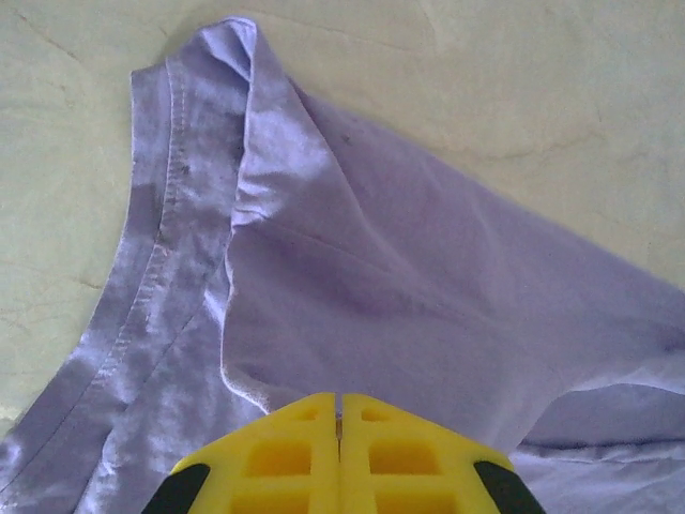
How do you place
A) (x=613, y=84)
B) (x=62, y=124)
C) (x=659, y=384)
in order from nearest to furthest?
(x=62, y=124) → (x=613, y=84) → (x=659, y=384)

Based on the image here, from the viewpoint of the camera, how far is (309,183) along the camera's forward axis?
21.7 cm

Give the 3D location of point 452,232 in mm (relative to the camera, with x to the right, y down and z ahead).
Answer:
(75, -17, 273)

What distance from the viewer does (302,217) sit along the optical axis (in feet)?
0.73

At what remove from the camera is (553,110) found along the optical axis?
0.30m

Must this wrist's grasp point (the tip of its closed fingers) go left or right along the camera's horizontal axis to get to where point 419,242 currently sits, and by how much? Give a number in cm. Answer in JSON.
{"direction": "right", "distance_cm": 5.1}

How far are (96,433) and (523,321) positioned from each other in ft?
0.92

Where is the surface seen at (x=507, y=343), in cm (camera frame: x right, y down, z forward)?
(12.2, 6.1, 29.9)

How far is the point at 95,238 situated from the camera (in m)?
0.19

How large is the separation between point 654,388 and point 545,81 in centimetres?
30.4

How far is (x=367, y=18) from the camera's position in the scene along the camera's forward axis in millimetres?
235

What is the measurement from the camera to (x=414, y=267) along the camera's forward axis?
26.5 cm

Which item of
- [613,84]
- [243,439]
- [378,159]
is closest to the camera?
[243,439]

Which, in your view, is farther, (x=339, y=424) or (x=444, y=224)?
(x=444, y=224)

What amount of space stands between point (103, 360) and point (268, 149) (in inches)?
5.12

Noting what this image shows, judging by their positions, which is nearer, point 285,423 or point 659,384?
point 285,423

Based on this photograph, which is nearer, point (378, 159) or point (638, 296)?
point (378, 159)

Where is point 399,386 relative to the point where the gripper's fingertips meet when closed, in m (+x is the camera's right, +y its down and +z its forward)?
(0.038, 0.042, 0.161)

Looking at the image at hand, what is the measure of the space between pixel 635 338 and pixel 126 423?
0.39 metres

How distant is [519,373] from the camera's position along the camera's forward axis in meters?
0.30

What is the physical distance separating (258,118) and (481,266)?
176mm

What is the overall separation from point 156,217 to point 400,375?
0.16 m

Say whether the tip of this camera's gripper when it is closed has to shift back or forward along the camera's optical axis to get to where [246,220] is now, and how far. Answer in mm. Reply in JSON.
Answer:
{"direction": "forward", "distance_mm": 124}

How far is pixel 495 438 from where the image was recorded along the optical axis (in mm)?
287

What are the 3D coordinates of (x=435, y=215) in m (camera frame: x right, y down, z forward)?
(0.062, -0.027, 0.266)

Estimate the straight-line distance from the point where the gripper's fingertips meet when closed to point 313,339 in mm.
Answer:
138

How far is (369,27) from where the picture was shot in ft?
0.77
